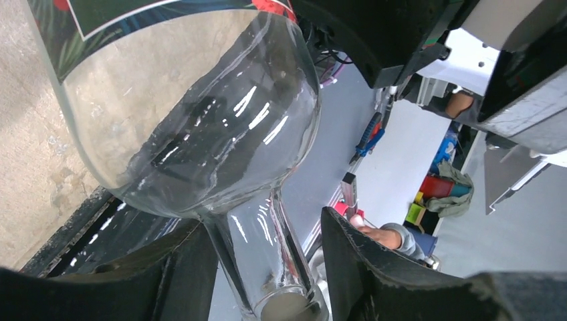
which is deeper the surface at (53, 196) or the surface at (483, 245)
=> The surface at (483, 245).
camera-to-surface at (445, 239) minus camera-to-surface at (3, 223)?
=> 88.7 inches.
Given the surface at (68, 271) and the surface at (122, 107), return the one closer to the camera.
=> The surface at (122, 107).
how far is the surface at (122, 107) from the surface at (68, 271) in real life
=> 8.3 inches.
